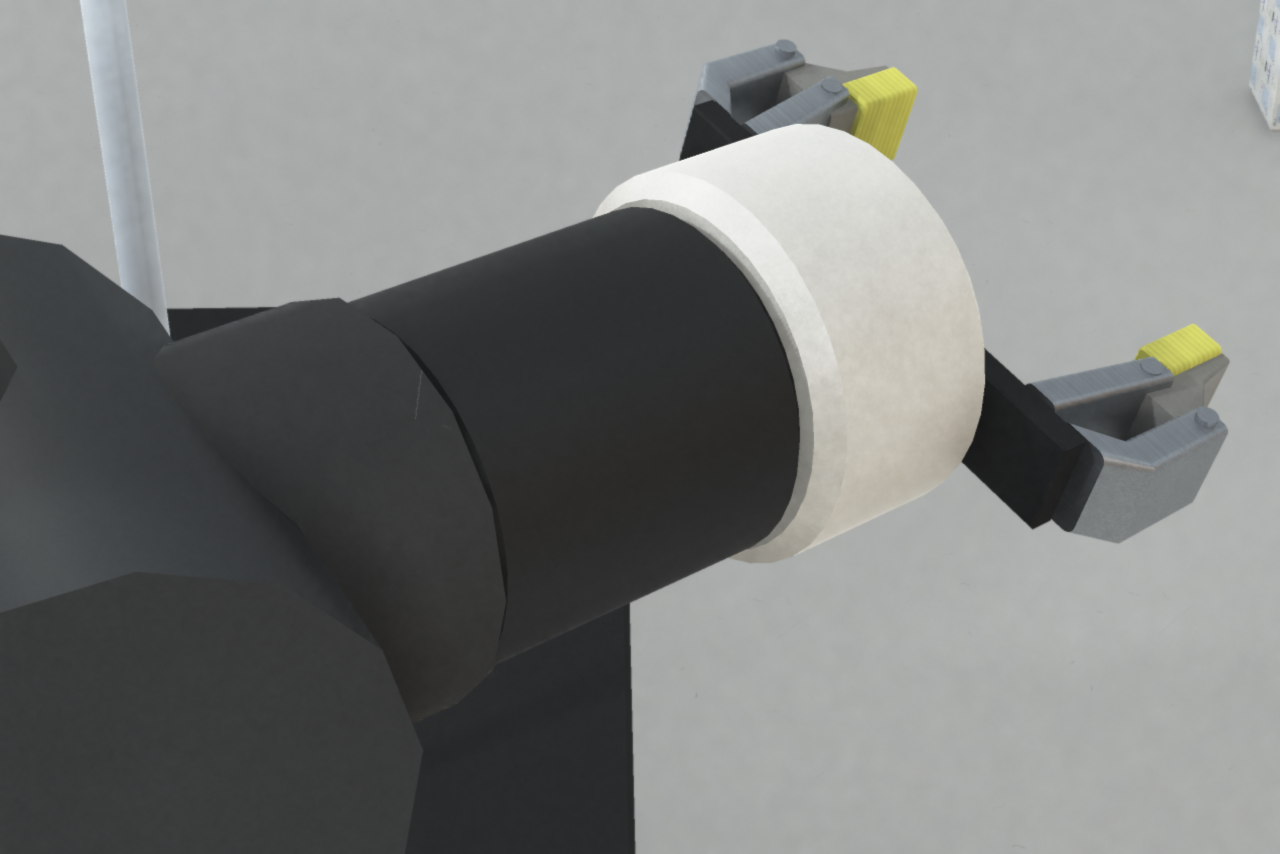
Input: Let me know the depth of the spot at <419, 727>. In meters, please. Number only.
Output: 0.8
Input: Please report the distance between the lens and the spot at <488, 597>. In meters, please. Number only.
Output: 0.4
Input: Checking: how far is the spot at <878, 218> from my camera right now? In meters, please. Number only.
Output: 0.5
Input: please estimate depth for the spot at <156, 186>
In meters, please. Number only.
Output: 2.4
Input: Checking: how far is the spot at <729, 10> from my camera right now? In meters, please. Number only.
Output: 2.7
Input: the depth at the spot at <521, 231>? In meters, please. Number only.
Output: 2.3
Input: How far from the camera would you say the spot at <978, 290> is? In meters, please. Number only.
Output: 2.2
